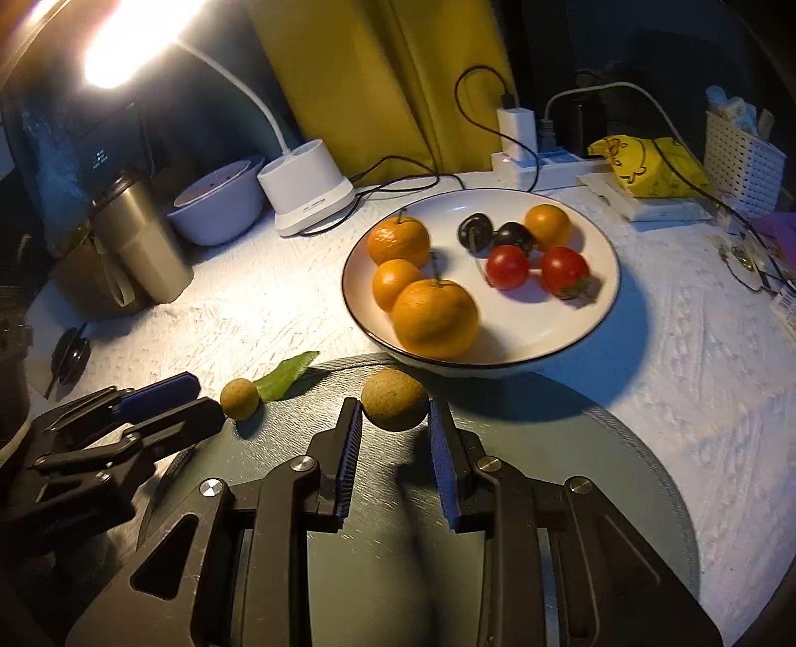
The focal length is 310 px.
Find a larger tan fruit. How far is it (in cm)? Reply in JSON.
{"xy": [394, 405], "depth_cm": 11.2}
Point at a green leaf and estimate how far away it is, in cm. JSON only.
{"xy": [286, 381], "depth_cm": 17.2}
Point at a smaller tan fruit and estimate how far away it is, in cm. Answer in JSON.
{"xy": [239, 398], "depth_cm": 15.5}
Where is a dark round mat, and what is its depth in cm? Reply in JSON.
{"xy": [394, 564], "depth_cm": 9.9}
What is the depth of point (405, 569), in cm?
9.7
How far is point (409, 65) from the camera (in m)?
0.24
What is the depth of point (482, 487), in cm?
7.3
